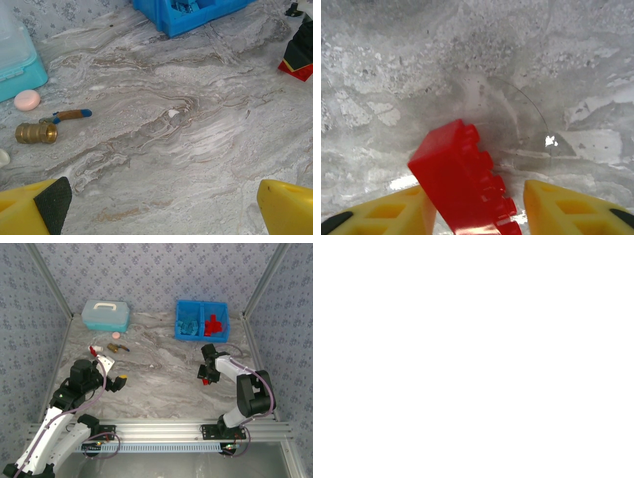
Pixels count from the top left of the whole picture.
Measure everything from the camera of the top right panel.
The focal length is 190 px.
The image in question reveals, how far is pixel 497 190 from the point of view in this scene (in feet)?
0.258

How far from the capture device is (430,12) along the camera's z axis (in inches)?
3.24

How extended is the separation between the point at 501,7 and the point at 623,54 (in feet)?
0.194

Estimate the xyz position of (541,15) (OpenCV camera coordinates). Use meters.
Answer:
(0.027, -0.044, 0.082)

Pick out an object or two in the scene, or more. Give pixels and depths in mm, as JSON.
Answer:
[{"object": "tilted red lego", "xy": [460, 176], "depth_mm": 72}]

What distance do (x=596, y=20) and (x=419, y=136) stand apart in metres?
0.099

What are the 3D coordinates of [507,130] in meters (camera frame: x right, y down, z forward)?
(0.015, 0.007, 0.099)

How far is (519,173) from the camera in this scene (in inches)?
4.21

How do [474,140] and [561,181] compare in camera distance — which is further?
[561,181]

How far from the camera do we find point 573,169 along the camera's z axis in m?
0.106

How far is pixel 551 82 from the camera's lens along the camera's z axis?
9.1 cm

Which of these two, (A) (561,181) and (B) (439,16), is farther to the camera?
(A) (561,181)

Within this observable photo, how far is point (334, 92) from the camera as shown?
9.4cm

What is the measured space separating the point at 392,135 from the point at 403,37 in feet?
0.162

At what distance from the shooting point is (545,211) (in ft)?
0.214

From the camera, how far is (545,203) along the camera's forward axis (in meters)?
0.067

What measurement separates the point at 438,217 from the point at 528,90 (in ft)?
0.310
